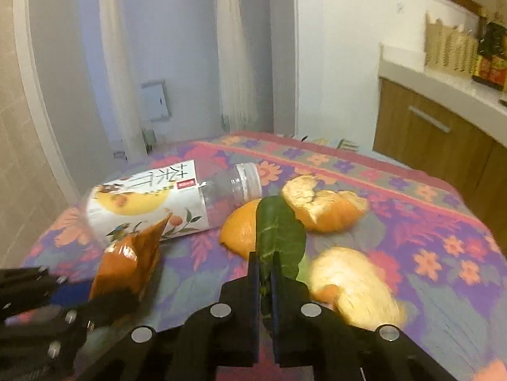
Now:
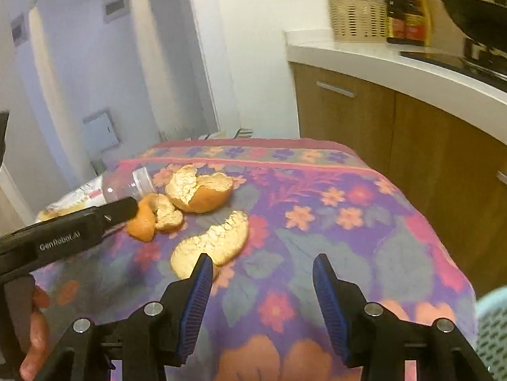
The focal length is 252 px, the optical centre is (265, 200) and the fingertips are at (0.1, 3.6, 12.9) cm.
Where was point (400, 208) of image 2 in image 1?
[505, 269]
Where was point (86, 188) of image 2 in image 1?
[171, 172]
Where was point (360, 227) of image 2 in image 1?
[478, 284]
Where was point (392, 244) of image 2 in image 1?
[501, 306]
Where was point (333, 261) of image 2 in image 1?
[460, 318]
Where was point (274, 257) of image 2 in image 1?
[410, 306]
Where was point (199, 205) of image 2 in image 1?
[329, 226]
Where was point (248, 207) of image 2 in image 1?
[375, 240]
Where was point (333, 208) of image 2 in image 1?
[455, 259]
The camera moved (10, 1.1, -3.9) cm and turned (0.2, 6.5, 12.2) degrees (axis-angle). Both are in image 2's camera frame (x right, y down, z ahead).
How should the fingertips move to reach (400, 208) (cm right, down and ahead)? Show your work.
In image 1: (505, 269)
Lens distortion: too large to triangulate
Depth by eye ≈ 22.5 cm
Right of the camera ≈ 13.5 cm
Down from the camera ≈ 0.8 cm
From the fingertips = (right, down, depth) - fingertips = (13.5, 0.8, 22.5) - (0.1, 3.6, 12.9) = (13.4, -2.8, 9.6) cm
If I closed now, would that point be between the fingertips? no
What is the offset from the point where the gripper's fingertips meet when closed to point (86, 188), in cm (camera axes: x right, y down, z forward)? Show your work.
In image 1: (171, 172)
Lens distortion: too large to triangulate
Depth by eye ≈ 24.8 cm
Right of the camera ≈ -21.5 cm
Down from the camera ≈ -1.5 cm
From the fingertips = (right, down, depth) - fingertips = (-21.5, -1.5, 24.8) - (0.1, 3.6, 12.9) = (-21.6, -5.1, 11.9) cm
If I closed now, would that point be between the fingertips? no
